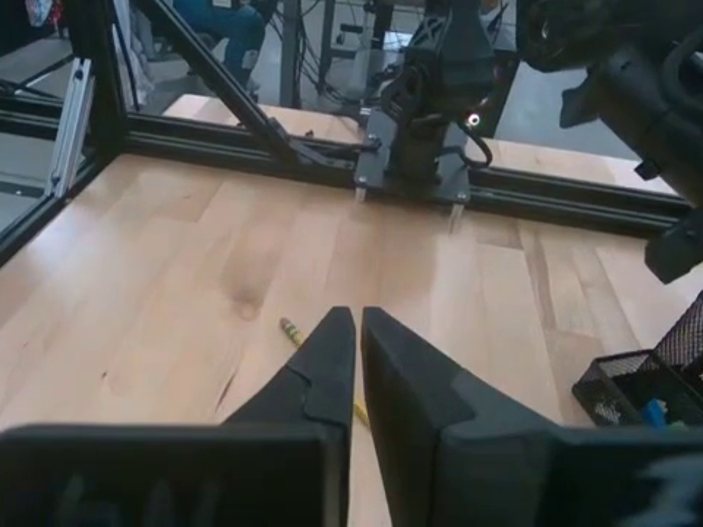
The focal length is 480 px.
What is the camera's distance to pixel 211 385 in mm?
332

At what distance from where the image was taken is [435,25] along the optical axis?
446 millimetres

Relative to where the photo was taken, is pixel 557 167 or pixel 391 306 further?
pixel 557 167

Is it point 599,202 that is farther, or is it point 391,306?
point 599,202

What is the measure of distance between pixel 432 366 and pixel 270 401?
2.8 centimetres

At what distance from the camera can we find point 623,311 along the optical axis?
1.477 feet

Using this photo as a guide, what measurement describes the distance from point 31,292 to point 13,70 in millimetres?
3105

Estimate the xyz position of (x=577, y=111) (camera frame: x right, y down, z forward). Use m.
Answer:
(0.152, -0.103, 0.335)

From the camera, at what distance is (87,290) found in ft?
1.26

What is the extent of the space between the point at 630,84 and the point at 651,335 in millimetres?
232

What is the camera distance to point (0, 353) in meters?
0.33

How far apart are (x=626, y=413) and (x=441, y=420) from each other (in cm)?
32.9

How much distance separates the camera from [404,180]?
1.736 feet

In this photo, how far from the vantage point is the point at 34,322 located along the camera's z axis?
0.35 metres

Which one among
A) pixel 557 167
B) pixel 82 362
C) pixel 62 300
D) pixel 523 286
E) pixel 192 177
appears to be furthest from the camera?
pixel 557 167

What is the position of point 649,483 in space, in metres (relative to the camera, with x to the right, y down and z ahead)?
(0.022, 0.016, 0.037)

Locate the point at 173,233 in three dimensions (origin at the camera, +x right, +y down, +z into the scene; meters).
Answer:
(-0.175, -0.030, 0.453)

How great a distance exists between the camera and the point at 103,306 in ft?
1.22

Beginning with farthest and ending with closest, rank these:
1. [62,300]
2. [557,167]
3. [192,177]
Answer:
[557,167] → [192,177] → [62,300]

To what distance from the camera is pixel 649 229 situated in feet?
1.76

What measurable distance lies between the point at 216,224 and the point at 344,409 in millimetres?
434

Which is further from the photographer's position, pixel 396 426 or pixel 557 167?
pixel 557 167

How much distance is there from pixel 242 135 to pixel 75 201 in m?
0.20
